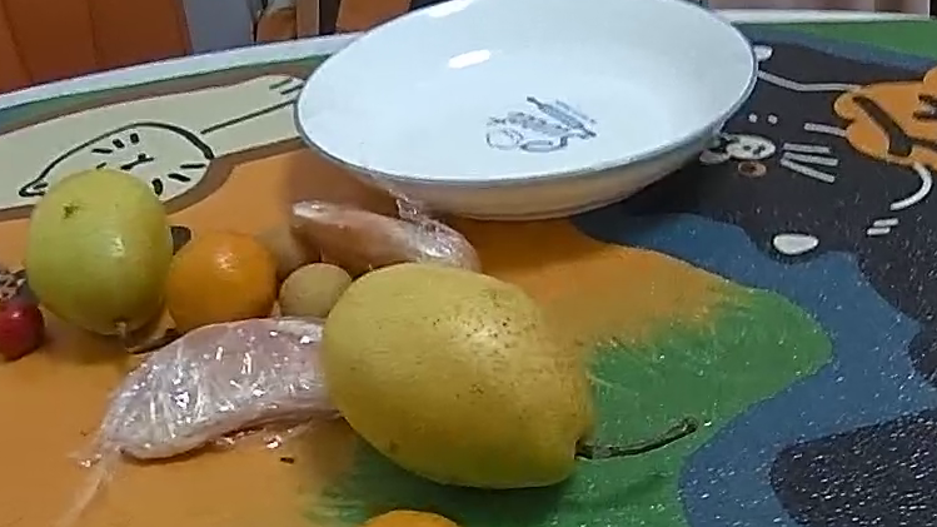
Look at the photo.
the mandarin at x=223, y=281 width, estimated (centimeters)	4.2
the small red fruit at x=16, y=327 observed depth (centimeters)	37.0
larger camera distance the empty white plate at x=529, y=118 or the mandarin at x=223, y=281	empty white plate
